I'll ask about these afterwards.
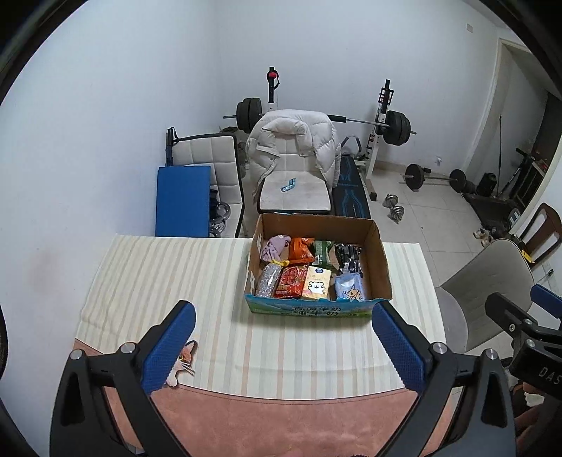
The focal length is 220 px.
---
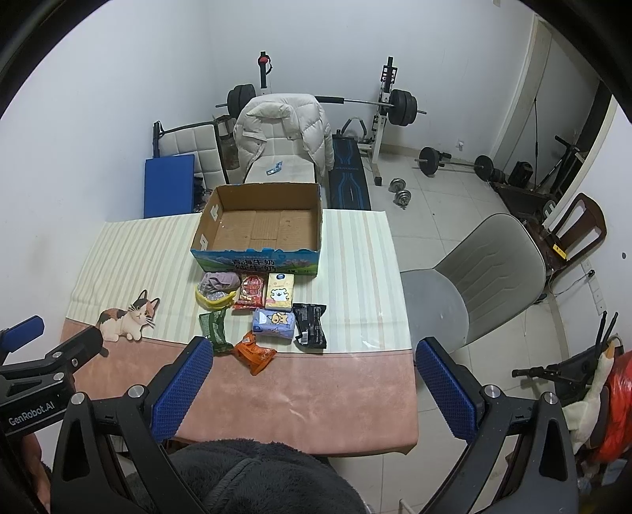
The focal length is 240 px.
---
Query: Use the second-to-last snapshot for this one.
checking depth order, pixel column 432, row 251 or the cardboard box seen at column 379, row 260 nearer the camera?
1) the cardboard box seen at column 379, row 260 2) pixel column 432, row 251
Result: 1)
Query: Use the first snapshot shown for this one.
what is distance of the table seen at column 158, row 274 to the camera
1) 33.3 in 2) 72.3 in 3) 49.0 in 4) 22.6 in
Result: 4)
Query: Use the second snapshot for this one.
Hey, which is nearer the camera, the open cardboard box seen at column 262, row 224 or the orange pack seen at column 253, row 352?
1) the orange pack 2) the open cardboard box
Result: 1)
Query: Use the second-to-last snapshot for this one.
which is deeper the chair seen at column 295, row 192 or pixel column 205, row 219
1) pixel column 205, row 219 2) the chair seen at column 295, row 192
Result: 2)
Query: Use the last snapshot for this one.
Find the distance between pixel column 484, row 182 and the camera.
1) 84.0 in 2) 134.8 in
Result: 1)
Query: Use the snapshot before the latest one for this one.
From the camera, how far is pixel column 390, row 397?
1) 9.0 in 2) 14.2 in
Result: 2)
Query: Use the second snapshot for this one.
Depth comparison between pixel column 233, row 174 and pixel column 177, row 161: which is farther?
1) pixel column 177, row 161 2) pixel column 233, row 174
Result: 2)
